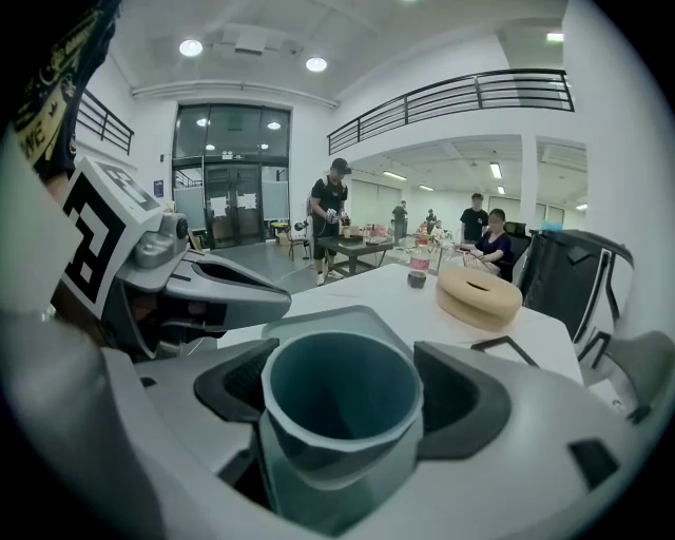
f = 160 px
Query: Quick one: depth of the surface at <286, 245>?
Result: 175.6 in
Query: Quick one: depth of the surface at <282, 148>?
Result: 166.5 in
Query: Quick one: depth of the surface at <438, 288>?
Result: 15.9 in
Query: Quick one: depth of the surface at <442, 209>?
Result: 199.5 in
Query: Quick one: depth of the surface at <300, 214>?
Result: 197.0 in
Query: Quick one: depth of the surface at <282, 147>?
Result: 165.7 in
